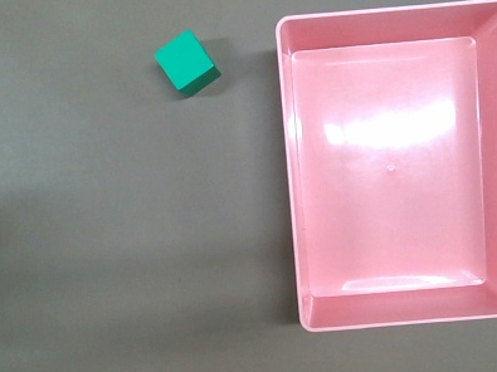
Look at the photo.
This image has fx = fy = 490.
Is the green cube at (x=184, y=58)'s width bigger than 3 cm? Reply YES or NO.
Answer:
YES
what's the real distance the pink tray at (x=404, y=96) to the green cube at (x=184, y=58)
In cm, please. No need to be exact. Digits only.
Answer:
25
Tell me how far into the scene the pink tray sits, measured from the camera. In cm, please. No need to be exact. Digits only.
Answer:
57
Distance of the green cube at (x=184, y=58) from the lens? In cm, please. No need to be exact. Digits only.
Answer:
53
